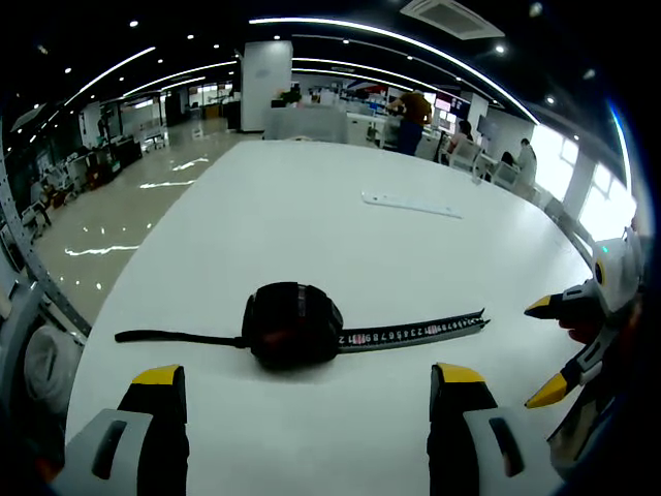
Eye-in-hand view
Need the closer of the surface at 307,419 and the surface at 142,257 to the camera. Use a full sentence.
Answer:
Of the surface at 307,419 and the surface at 142,257, the one in front from the camera's view is the surface at 307,419.
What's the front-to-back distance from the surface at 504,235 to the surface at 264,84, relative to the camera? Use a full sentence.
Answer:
Compared with the surface at 504,235, the surface at 264,84 is farther from the lens by 358.3 cm.
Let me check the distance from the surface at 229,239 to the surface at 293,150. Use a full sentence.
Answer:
The distance of the surface at 229,239 from the surface at 293,150 is about 57.3 cm.
